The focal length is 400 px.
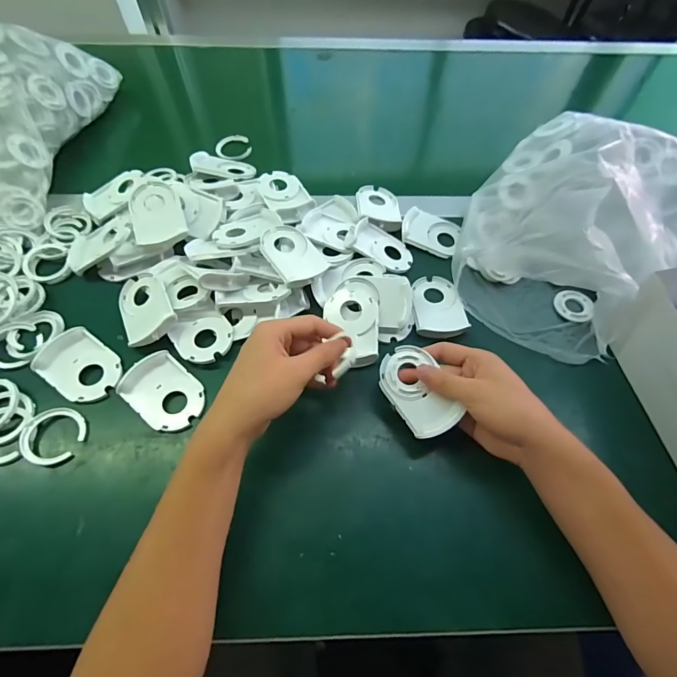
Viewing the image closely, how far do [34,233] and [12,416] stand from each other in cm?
24.9

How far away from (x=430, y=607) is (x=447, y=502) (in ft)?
0.268

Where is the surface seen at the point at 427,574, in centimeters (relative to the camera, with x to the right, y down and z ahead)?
(7.6, 19.8, 33.4)

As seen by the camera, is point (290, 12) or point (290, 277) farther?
point (290, 12)

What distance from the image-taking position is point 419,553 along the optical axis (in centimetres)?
34.1

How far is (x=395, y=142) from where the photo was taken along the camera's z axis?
2371mm

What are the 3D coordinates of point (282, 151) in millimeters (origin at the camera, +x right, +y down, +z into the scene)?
(-307, -1029, 2159)

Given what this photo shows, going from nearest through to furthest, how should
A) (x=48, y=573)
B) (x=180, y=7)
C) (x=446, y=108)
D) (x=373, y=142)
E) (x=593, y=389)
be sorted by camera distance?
(x=48, y=573), (x=593, y=389), (x=180, y=7), (x=446, y=108), (x=373, y=142)

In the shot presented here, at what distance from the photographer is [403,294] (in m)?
0.419

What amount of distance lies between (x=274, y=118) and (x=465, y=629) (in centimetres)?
224.4

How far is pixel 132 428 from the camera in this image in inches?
15.09

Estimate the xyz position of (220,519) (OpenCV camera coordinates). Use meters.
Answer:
(-0.086, 0.131, 0.292)

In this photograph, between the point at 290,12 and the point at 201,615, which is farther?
the point at 290,12

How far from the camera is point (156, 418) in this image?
0.383 meters

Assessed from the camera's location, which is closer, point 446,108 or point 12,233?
point 12,233

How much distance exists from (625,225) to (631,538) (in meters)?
0.291

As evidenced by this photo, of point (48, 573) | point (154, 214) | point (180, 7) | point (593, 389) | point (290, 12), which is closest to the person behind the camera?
point (48, 573)

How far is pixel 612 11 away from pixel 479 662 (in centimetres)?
184.6

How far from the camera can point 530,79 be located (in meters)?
1.805

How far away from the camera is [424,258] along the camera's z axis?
0.487 meters

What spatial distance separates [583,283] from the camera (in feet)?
1.249

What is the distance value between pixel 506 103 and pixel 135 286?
214.8cm

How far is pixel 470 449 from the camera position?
0.366m
